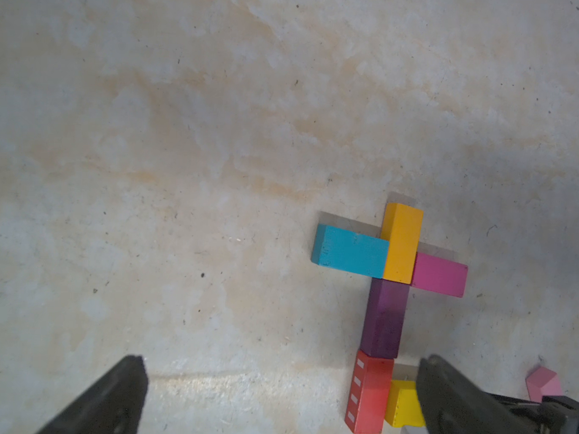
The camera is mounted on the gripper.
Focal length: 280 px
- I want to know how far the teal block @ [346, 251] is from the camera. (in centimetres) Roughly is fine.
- The teal block @ [346, 251] is at a depth of 22 cm.
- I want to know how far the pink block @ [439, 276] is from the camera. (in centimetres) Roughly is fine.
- The pink block @ [439, 276] is at a depth of 25 cm.
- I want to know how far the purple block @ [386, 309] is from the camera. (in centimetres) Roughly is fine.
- The purple block @ [386, 309] is at a depth of 23 cm.
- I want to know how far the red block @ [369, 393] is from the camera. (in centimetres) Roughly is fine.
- The red block @ [369, 393] is at a depth of 23 cm.
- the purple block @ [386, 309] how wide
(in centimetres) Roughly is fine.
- A grasp on the purple block @ [386, 309] requires a jaw opening of about 3 cm.
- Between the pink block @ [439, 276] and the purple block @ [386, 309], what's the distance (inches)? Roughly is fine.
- The segment joining the pink block @ [439, 276] and the purple block @ [386, 309] has a length of 2 in.
